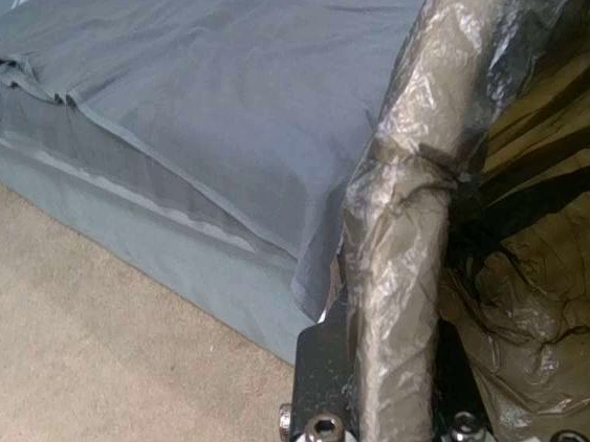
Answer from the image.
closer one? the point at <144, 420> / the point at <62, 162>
point at <144, 420>
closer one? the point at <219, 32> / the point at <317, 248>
point at <317, 248>
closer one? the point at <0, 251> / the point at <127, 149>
point at <127, 149>
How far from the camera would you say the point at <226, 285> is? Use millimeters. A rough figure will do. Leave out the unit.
672
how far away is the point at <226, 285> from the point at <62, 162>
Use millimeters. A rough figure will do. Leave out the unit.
324
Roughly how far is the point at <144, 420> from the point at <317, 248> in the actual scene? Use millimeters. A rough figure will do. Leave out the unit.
368
